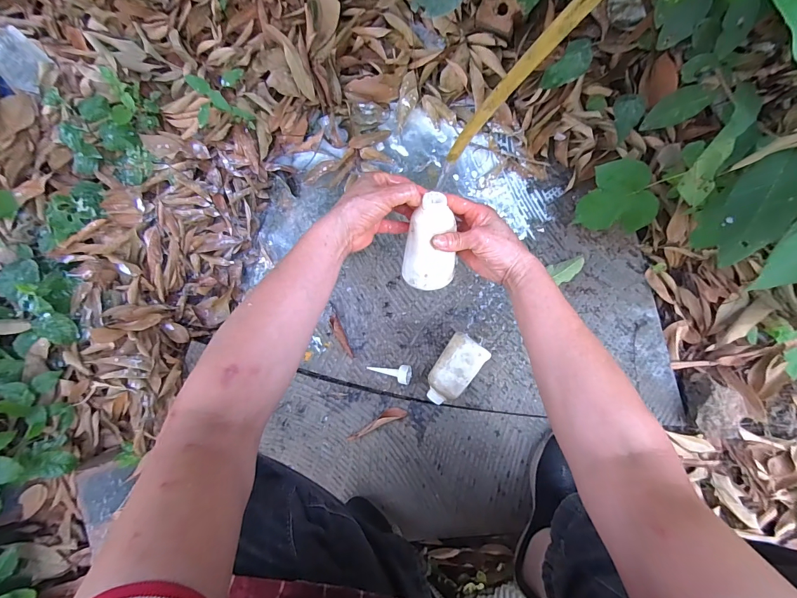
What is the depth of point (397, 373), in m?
0.573
